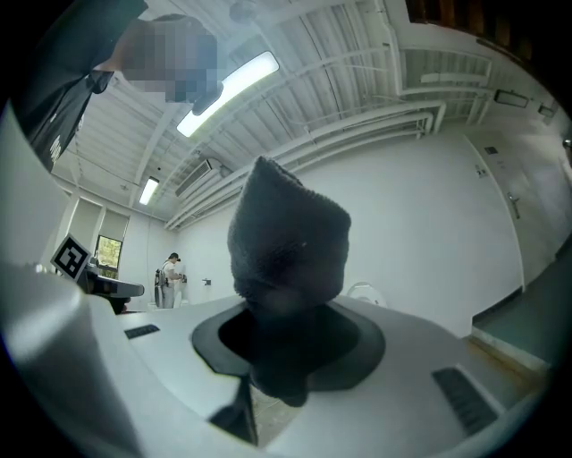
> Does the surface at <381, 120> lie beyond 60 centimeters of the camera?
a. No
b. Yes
b
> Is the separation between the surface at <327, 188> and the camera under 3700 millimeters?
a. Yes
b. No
a
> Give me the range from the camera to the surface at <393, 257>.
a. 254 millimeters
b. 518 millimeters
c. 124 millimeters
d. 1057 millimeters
d
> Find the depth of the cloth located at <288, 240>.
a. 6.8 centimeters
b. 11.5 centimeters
a
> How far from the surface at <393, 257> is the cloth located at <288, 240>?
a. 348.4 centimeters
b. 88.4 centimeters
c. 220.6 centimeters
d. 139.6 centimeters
d
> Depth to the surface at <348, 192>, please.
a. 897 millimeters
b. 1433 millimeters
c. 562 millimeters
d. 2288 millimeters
b
